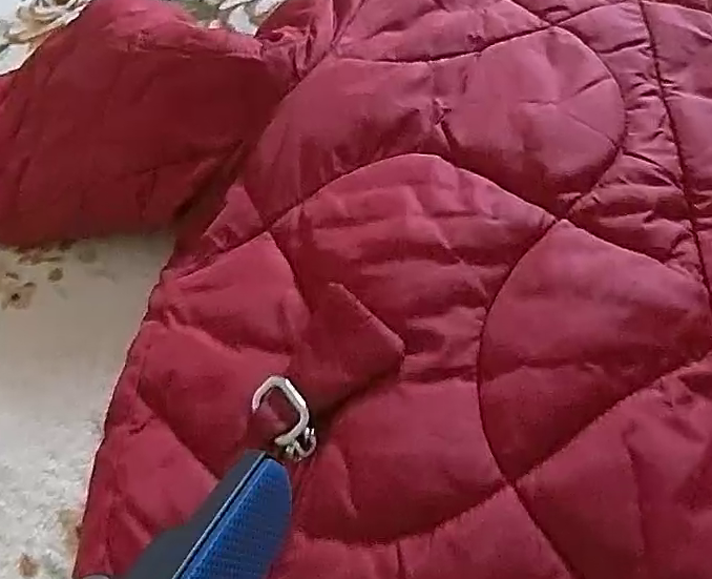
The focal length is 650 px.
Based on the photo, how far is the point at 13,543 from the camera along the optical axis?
0.850ft

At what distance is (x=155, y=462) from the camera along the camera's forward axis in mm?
218

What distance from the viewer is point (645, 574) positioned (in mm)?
150

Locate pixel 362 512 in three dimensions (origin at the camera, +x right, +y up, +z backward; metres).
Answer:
(0.000, -0.065, -0.186)

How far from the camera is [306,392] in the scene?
21.2 centimetres

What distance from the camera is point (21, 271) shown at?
0.342m

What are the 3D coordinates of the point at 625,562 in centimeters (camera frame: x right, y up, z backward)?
(6.8, -7.4, -15.3)

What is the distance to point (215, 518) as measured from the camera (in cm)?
9.7

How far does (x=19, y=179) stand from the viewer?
334 millimetres

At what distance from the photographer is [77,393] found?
11.75 inches

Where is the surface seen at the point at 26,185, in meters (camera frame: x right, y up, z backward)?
(-0.188, 0.054, -0.331)

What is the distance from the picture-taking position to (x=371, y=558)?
0.177 metres
